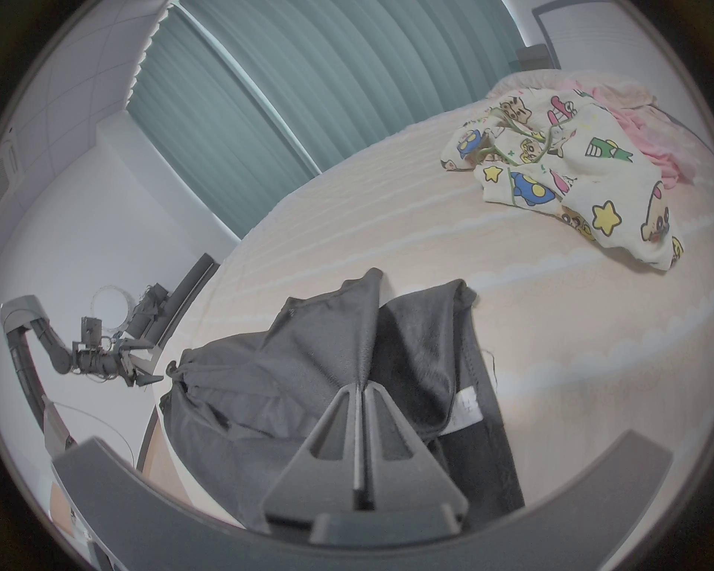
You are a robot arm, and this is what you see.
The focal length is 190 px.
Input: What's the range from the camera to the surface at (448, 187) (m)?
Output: Maybe 0.242 m.
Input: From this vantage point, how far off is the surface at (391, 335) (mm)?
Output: About 133 mm from the camera.
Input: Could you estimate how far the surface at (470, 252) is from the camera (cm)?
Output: Depth: 15.7 cm.
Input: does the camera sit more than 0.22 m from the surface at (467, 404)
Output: no
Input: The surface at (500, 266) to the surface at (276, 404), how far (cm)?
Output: It comes to 22.5 cm.
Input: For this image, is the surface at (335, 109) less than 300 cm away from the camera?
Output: yes
